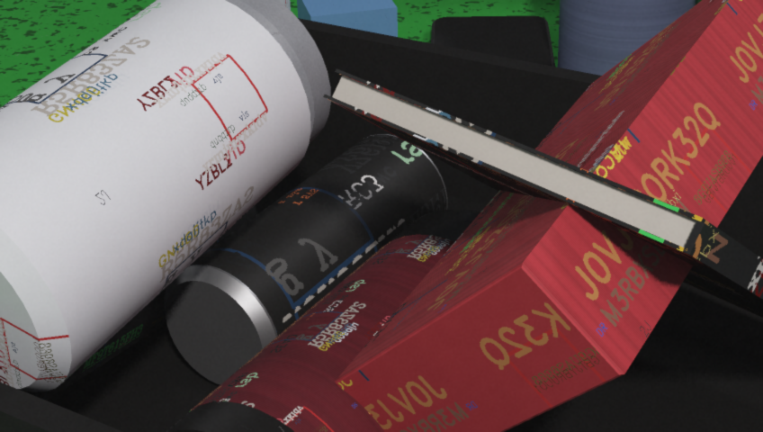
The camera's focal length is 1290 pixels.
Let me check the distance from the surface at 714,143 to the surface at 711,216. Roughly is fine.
3 centimeters
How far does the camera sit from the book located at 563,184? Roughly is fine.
33 centimeters
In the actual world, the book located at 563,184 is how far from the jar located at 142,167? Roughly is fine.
14 centimeters
